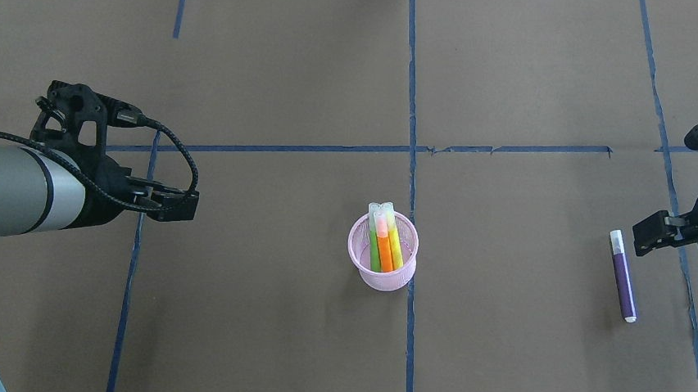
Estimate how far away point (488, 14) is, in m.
0.988
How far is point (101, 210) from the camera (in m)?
0.544
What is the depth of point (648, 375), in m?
0.780
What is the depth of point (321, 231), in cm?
85.1
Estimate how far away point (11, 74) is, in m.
0.938
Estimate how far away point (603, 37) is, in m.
0.977
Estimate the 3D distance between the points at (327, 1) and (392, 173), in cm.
34.8
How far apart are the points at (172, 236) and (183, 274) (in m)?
0.062
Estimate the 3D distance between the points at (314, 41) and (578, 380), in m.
0.683
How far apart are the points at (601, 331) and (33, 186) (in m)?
0.680
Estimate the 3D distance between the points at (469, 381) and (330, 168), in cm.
38.0
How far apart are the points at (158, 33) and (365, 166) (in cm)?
43.9
